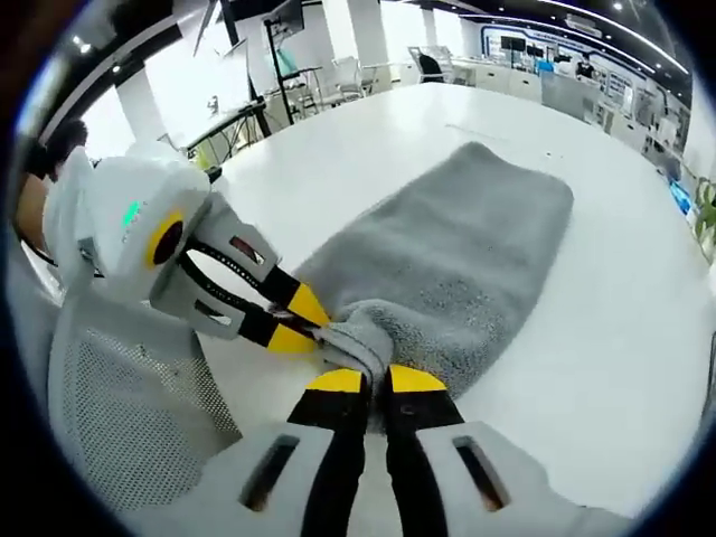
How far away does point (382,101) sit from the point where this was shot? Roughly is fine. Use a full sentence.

Relative to the camera, point (382,101) sits at a depth of 665 mm.

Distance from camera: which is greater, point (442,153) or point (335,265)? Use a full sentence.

Between point (442,153) and point (335,265), the greater distance from the camera belongs to point (442,153).

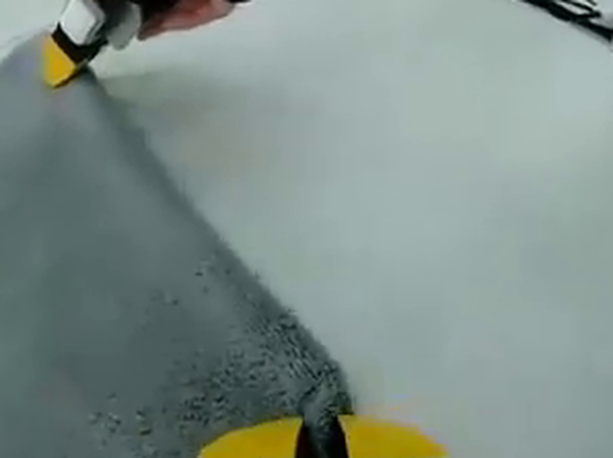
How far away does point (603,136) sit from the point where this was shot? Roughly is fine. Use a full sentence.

Relative to the camera, point (603,136) sits at a depth of 261 mm.

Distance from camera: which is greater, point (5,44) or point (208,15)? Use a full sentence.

Between point (5,44) and point (208,15), the greater distance from the camera belongs to point (5,44).

